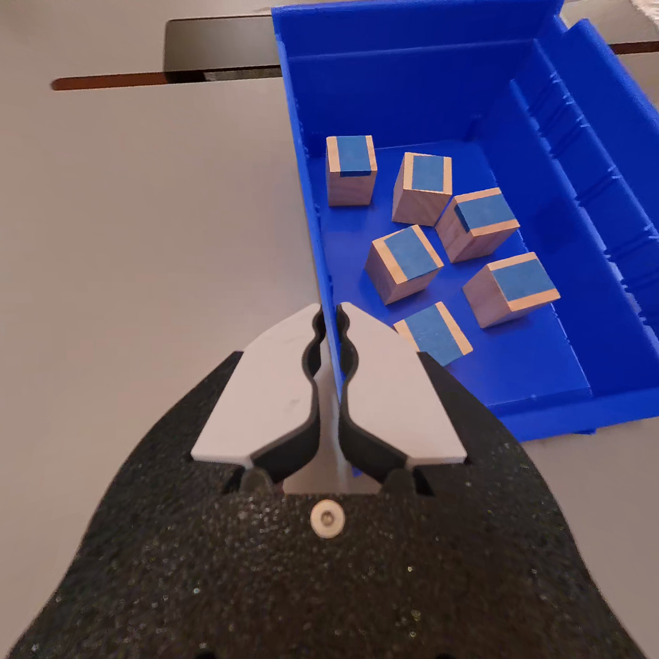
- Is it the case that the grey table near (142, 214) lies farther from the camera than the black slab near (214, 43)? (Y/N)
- N
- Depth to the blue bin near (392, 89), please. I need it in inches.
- 9.2 in from the camera.
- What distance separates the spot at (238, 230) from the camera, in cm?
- Close to 25.0 cm.
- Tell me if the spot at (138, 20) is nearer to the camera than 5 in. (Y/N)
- N
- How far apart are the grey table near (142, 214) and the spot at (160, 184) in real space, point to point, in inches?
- That's roughly 1.4 in.
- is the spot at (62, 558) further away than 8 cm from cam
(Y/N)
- Y
